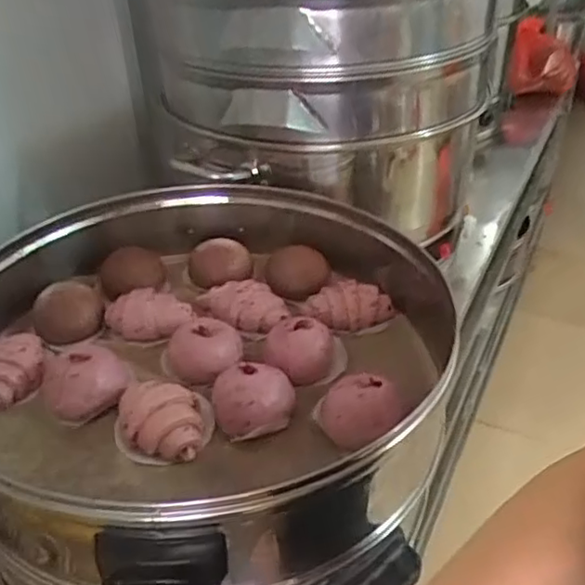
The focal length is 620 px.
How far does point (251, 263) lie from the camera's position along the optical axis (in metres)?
0.811

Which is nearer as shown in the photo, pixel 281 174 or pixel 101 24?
pixel 101 24

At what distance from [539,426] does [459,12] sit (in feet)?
5.625

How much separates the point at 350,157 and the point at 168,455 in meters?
0.472

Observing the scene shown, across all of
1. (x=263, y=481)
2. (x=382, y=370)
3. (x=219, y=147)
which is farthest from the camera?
(x=219, y=147)

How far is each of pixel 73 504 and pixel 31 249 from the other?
385mm

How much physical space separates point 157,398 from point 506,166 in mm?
1234

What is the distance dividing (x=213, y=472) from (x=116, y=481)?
0.085 meters

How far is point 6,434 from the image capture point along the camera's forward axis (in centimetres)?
59.9

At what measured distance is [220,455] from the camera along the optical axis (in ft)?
1.969

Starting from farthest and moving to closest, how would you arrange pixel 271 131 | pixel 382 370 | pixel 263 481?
pixel 271 131, pixel 382 370, pixel 263 481

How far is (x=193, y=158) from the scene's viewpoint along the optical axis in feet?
2.973

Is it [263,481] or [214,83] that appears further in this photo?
[214,83]

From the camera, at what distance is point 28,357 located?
657 millimetres

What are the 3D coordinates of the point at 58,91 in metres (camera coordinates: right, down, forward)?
(-0.352, -0.302, 0.937)

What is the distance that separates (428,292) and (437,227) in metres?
0.234

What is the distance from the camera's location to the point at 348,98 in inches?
31.04

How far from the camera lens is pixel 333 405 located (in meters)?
0.599

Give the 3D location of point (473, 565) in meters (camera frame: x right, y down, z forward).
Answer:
(0.105, 0.159, 0.362)

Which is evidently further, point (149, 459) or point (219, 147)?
point (219, 147)

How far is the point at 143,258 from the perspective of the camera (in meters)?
0.780

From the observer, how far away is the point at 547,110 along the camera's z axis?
1.622m

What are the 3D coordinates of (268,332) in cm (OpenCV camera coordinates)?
(-2.7, 4.7, 71.8)
